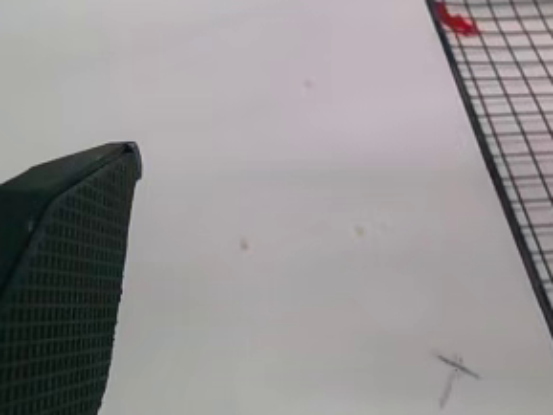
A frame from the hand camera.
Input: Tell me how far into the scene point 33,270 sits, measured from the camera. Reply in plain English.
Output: The camera is separated from point 33,270 by 71 millimetres.
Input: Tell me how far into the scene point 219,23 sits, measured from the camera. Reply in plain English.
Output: The camera is separated from point 219,23 by 374 millimetres.
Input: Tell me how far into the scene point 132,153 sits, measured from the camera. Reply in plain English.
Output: The camera is separated from point 132,153 by 98 millimetres.
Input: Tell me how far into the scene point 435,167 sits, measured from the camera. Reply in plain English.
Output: The camera is separated from point 435,167 by 301 millimetres.
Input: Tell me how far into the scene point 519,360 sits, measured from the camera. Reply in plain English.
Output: The camera is separated from point 519,360 by 244 millimetres.
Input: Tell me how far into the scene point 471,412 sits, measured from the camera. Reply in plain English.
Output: The camera is separated from point 471,412 by 234 millimetres.
